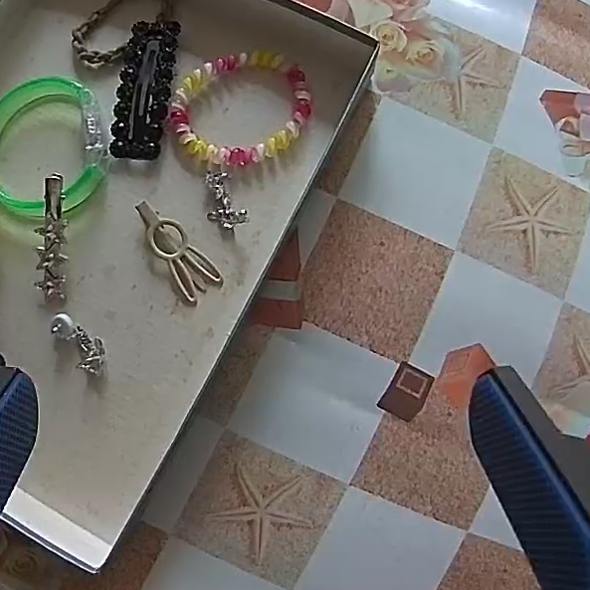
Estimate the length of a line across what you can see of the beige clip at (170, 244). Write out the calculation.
True span ≈ 5.3 cm
Endpoints: (140, 202), (204, 290)
Span in pixels = sqrt((204 - 140)^2 + (290 - 202)^2) = 109 px
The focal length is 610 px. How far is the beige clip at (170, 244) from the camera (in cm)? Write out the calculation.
Distance from the camera = focal length * true span / span in pixels = 610 * 5.3 / 109 = 29.7 cm
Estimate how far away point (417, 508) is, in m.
0.27
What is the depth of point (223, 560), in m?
0.26
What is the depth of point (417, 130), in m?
0.32
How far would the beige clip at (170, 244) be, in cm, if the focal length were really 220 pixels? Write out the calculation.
Distance from the camera = focal length * true span / span in pixels = 220 * 5.3 / 109 = 10.7 cm
